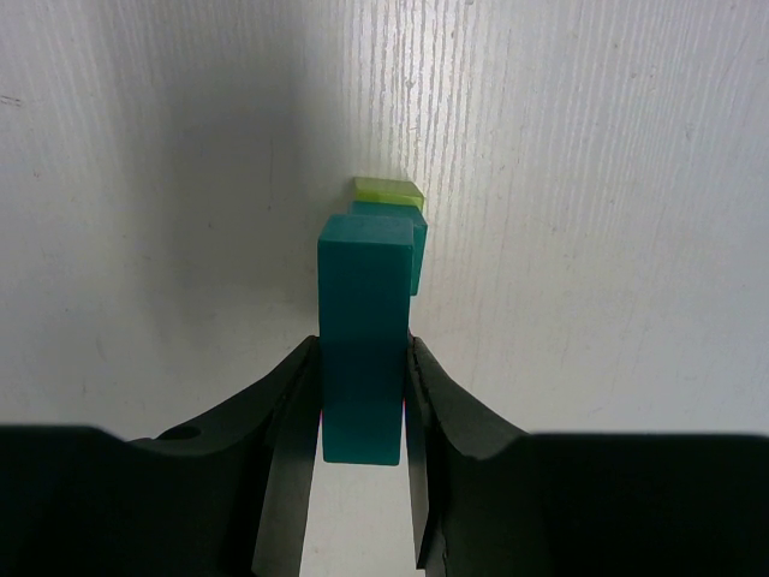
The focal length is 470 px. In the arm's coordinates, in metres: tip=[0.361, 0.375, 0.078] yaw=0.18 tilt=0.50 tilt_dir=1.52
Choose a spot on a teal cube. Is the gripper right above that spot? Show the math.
Teal cube: pixel (364, 251)
Where the gripper would land: (364, 348)
Offset right in the picture: about -0.001 m
Offset up in the picture: about 0.036 m
Picture right, in the arm's axes = (cos(yaw), sin(yaw)) = (cos(0.18), sin(0.18)) = (0.984, 0.179)
Picture up, in the arm's axes = (-sin(yaw), cos(yaw)) = (-0.179, 0.984)
Move = offset right * picture right + offset up * picture up = -0.001 * (0.984, 0.179) + 0.036 * (-0.179, 0.984) = (-0.007, 0.035) m
Goal = tip + move = (0.361, 0.375) + (-0.007, 0.035) = (0.354, 0.410) m
Distance to move = sqrt((-0.007)^2 + 0.035^2) = 0.036 m
Lined up (within 0.02 m)? 0.036 >= 0.02, so no
